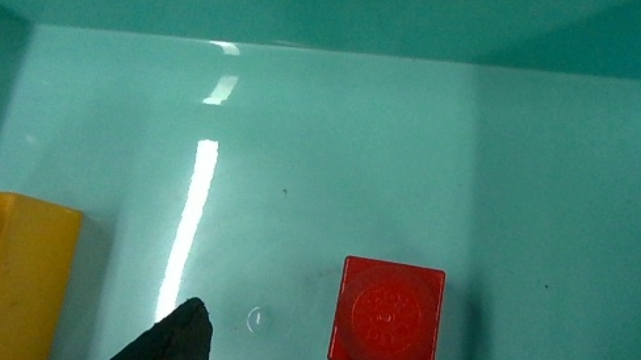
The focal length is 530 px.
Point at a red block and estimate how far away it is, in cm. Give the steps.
Location: (386, 315)
Opposite edges: (336, 308), (439, 325)
Size in pixels = √((439 − 336)² + (325 − 308)²) = 104 px
Real size ≈ 2.8 cm
Depth = focal length × real size / size in pixels = 530 × 2.8 / 104 = 14.3 cm
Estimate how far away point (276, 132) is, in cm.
20.5
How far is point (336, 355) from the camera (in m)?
0.145
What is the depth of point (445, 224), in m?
0.196
